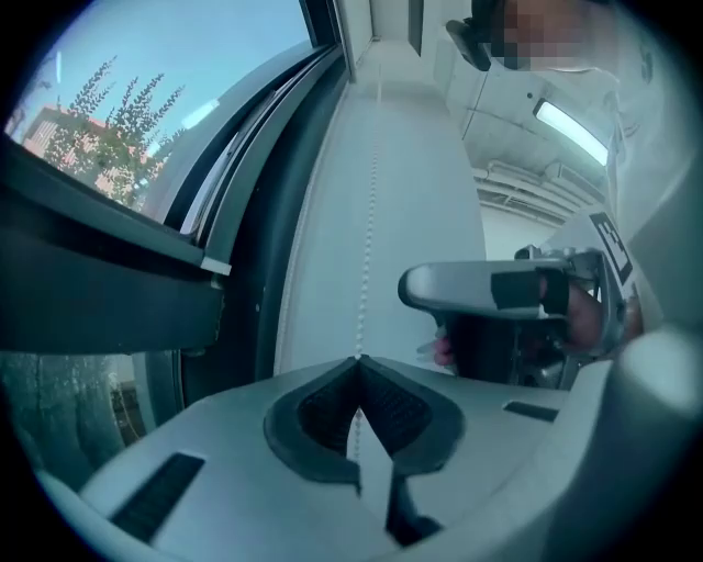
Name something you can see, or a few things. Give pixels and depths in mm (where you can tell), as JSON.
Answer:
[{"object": "wall", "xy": [423, 188], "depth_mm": 196}, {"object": "bead chain", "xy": [369, 221]}, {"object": "window", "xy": [133, 144]}]

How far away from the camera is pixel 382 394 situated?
0.279 feet

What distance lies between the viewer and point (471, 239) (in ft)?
0.538

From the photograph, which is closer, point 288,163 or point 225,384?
point 225,384

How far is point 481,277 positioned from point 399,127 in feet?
0.988

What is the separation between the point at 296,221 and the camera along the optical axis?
7.40 inches

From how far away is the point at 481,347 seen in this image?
0.090 meters

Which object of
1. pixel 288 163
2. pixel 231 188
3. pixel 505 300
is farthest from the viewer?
pixel 288 163

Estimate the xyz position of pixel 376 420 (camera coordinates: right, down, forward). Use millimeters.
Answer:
(16, 97, 92)

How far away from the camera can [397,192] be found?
200 millimetres

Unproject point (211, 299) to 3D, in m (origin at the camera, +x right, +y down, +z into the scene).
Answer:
(-0.142, 0.020, 0.136)

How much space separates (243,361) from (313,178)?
242 millimetres

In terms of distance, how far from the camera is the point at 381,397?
86 millimetres

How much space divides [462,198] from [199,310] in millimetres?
324

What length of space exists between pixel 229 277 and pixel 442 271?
0.636 feet

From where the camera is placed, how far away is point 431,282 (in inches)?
3.34

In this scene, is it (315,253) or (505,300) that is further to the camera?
(315,253)

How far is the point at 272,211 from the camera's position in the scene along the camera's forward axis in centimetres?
16.5
